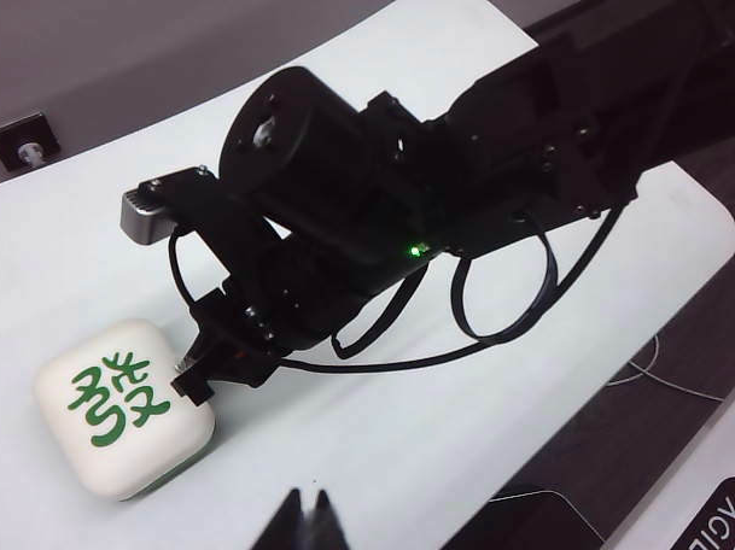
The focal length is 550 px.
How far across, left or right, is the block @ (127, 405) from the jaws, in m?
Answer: 0.137 left
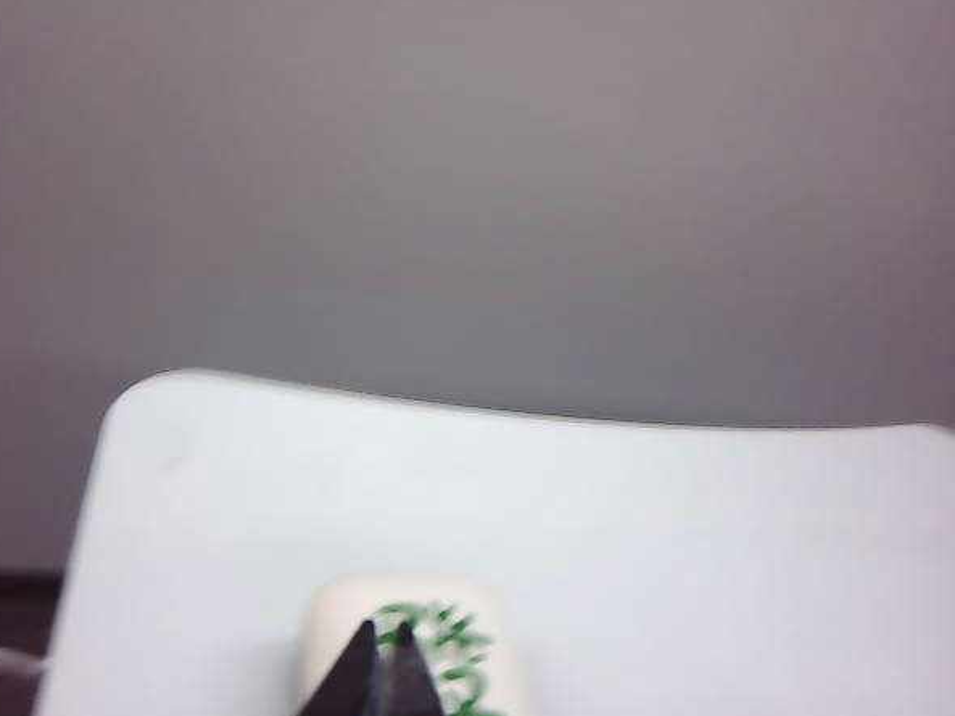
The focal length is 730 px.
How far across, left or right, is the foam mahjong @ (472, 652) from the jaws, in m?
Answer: 0.015 right
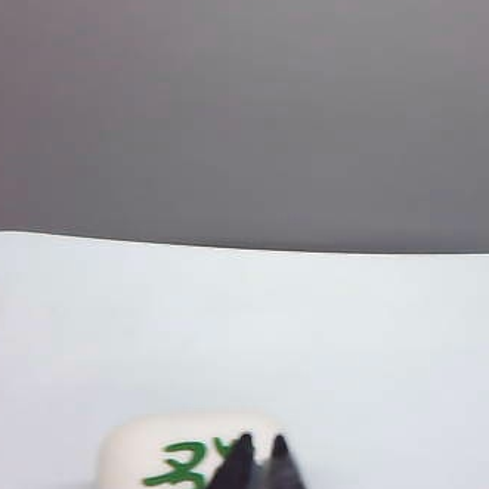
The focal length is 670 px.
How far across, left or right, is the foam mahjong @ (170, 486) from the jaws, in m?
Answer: 0.053 left
